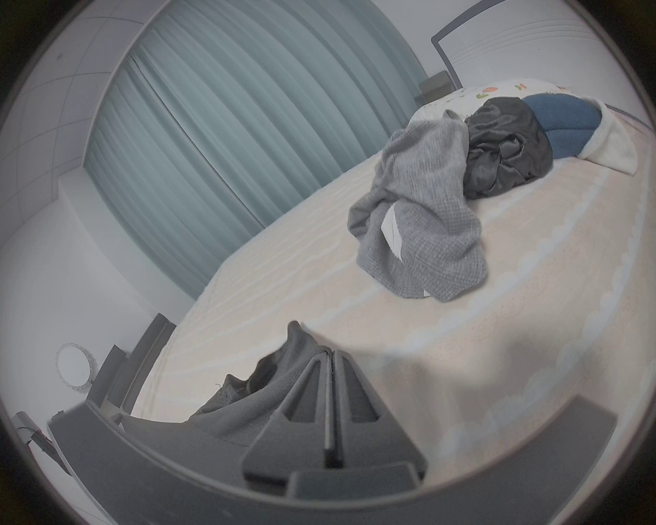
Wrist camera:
[request] Depth of the spot at pixel (328,121) from the viewer?
[reply] about 99.1 cm
[request] Give me the depth of the spot at pixel (186,286).
[reply] about 189.4 cm
[request] depth of the spot at pixel (285,267)
[reply] about 39.3 cm
[request] Of the spot at pixel (193,324) and the spot at pixel (172,217), which has the smaller depth?
[reply] the spot at pixel (193,324)
[request] Which is the more distant of the spot at pixel (208,332) and the spot at pixel (300,217)?
[reply] the spot at pixel (300,217)
[request] Between the spot at pixel (208,332) and the spot at pixel (186,286), how far is it?
[reply] about 209.0 cm
